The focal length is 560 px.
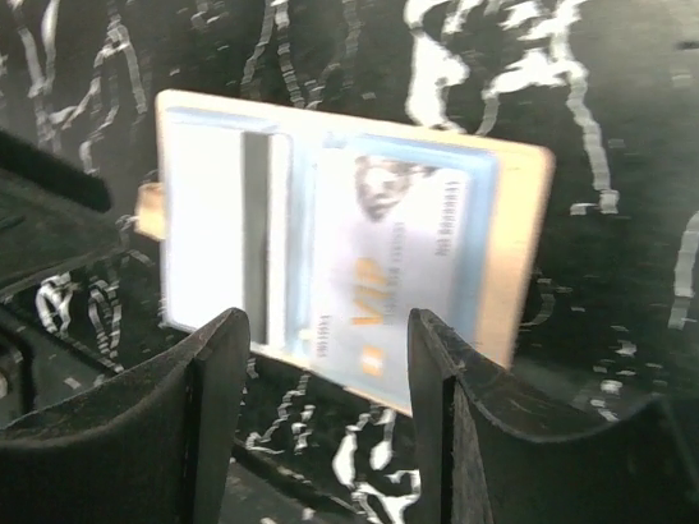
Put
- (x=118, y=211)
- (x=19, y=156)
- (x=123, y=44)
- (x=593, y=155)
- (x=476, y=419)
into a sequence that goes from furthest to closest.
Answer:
(x=118, y=211) > (x=123, y=44) > (x=19, y=156) > (x=593, y=155) > (x=476, y=419)

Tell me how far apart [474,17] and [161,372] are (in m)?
0.14

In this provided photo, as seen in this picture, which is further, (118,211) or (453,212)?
(118,211)

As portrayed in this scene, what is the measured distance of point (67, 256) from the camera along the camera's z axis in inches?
7.73

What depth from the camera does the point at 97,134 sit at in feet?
0.86

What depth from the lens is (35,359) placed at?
0.35 m

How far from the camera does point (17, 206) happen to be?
181 mm

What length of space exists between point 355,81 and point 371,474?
0.518ft

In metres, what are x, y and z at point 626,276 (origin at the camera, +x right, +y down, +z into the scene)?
(0.083, 0.004, 0.164)

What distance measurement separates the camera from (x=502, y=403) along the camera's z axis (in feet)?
0.26

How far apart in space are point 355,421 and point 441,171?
4.39 inches

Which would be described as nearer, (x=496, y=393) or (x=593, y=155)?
(x=496, y=393)

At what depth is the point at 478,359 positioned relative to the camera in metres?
0.10

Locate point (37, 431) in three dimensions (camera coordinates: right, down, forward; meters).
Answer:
(-0.038, 0.021, 0.068)

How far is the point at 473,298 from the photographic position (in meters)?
0.18

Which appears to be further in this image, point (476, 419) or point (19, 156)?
point (19, 156)

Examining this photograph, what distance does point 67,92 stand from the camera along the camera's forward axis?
266mm

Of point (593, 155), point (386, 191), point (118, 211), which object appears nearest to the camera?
point (593, 155)

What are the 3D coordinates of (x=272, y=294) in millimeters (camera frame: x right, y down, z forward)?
(-30, 13, 221)

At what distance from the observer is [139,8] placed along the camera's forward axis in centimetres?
23.0

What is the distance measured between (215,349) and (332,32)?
12.7 cm

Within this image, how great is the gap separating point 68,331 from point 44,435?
28.4 cm

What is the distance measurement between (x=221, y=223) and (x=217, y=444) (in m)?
0.12
